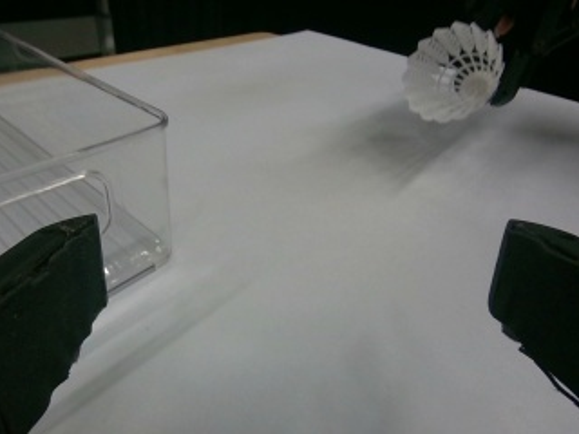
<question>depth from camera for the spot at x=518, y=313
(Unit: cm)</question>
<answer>Around 8.4 cm.</answer>
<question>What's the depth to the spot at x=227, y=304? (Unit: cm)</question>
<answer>Maybe 18.7 cm.</answer>
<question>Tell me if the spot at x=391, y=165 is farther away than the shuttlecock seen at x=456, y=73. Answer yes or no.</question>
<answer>yes</answer>
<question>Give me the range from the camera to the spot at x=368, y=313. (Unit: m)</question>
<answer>0.195 m from the camera.</answer>
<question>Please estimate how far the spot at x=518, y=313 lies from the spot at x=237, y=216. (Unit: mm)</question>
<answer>Around 181 mm.</answer>
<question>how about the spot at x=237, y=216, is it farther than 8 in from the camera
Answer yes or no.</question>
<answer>yes</answer>
